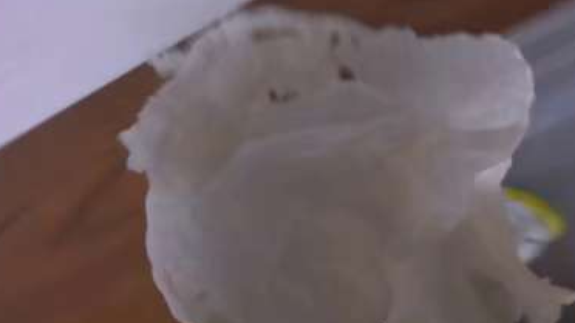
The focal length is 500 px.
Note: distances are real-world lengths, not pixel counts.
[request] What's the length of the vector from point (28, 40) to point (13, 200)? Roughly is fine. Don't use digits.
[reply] Twelve centimetres
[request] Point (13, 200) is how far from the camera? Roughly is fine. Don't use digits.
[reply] Forty-one centimetres
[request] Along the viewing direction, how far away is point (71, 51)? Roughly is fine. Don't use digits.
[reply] Thirty-nine centimetres
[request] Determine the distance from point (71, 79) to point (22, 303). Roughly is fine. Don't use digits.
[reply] Seventeen centimetres
